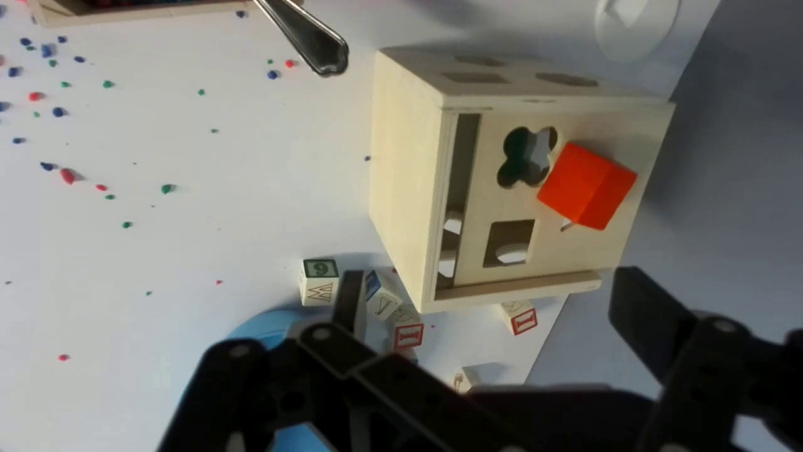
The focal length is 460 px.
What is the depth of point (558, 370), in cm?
55.5
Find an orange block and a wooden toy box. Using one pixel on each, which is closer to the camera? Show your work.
Orange block: at (586, 186), depth ≈ 26.3 cm
Wooden toy box: at (401, 157), depth ≈ 30.5 cm
Depths: 26.3 < 30.5
Closer: orange block
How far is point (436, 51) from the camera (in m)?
0.355
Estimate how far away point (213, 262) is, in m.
0.388
